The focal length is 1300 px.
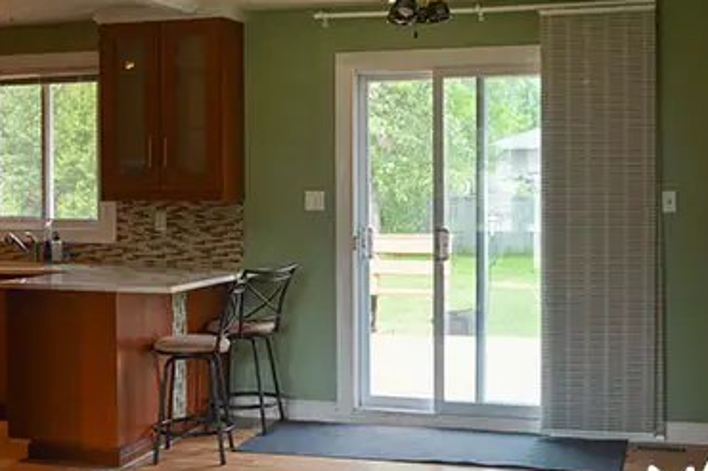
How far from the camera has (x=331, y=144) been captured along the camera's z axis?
7.38 metres

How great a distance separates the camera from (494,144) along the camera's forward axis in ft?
23.7

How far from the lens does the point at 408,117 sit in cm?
737

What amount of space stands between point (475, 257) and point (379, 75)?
1.15 m

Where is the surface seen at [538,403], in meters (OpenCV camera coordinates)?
(0.99, 0.90, 7.16)

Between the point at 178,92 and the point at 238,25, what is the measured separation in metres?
0.52

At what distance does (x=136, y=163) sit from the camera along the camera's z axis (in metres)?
7.40

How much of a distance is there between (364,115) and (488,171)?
0.77 meters

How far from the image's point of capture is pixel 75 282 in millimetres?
6330

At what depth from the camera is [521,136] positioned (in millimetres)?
7168

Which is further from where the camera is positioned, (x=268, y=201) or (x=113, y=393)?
(x=268, y=201)

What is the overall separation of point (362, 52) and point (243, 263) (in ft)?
4.55

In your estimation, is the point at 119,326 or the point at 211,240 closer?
the point at 119,326

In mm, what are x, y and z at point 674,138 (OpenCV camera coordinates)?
(1636, -496, 6901)

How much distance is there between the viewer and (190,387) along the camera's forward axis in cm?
700

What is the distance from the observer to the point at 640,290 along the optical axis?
6.89 m

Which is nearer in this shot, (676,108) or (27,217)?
(676,108)

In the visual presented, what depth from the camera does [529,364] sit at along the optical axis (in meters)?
7.19

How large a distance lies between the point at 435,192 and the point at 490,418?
128cm

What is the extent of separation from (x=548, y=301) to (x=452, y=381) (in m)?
0.73

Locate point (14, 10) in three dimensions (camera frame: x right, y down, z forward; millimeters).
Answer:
(-1963, -1305, 7391)
